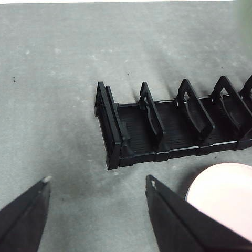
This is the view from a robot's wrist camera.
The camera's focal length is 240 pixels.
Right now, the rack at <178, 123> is 35 cm from the gripper tips.
